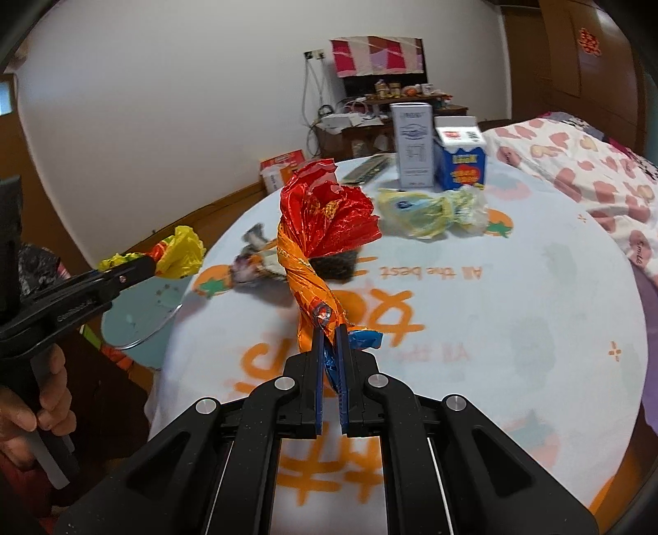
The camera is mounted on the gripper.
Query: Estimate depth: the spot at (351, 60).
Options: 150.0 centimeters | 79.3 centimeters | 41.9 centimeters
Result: 150.0 centimeters
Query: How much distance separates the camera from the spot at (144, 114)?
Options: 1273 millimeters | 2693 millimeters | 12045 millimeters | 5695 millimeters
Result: 1273 millimeters
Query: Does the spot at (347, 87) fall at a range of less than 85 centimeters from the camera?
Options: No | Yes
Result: No
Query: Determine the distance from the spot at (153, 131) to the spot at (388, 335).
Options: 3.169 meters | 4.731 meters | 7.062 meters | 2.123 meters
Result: 2.123 meters
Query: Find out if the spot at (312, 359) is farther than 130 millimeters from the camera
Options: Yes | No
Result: No
